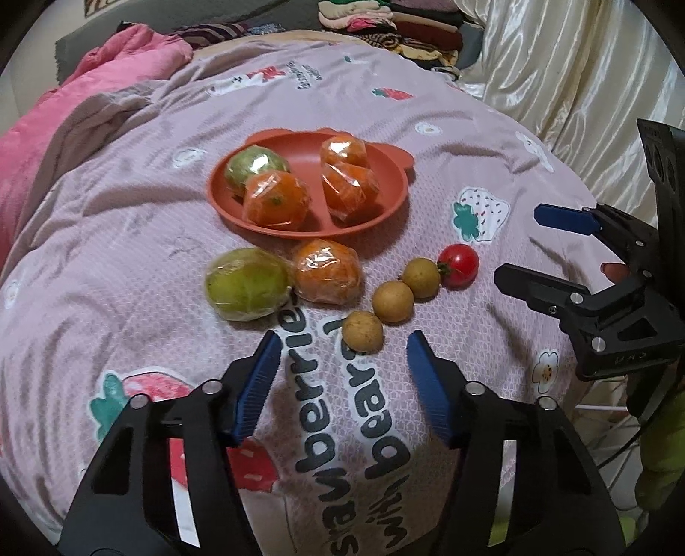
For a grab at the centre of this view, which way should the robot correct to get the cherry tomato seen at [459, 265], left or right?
right

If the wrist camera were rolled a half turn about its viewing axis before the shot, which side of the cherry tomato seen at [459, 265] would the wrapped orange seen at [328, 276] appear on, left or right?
right

